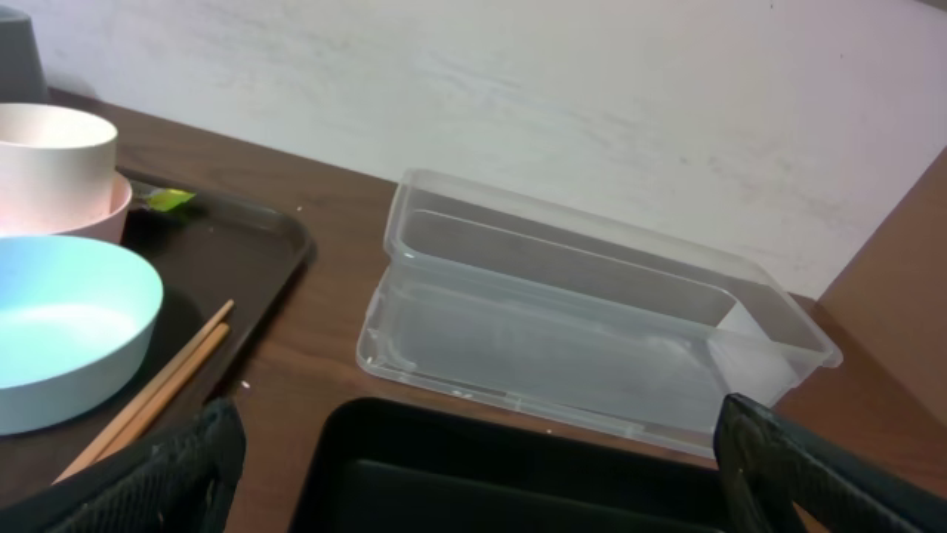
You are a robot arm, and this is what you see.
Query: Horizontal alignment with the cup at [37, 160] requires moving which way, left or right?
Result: left
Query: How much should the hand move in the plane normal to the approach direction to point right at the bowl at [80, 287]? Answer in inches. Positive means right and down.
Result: [-9.4, 2.5]
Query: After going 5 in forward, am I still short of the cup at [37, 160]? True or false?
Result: true
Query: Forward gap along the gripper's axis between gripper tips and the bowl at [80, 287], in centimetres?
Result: 18.5
